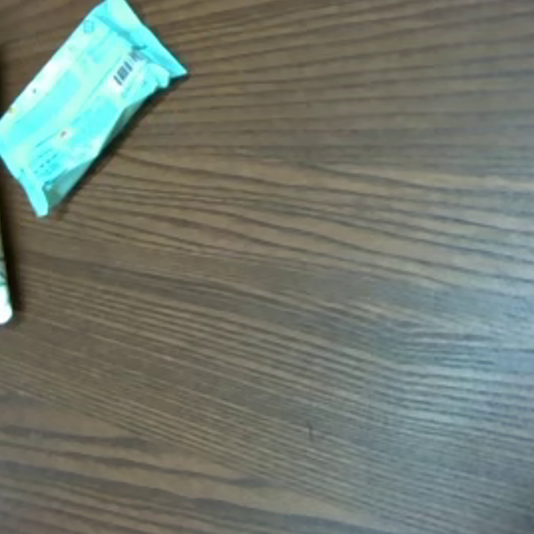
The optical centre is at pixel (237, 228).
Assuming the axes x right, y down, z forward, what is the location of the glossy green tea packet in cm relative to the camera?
(-7.7, -10.1, 40.0)
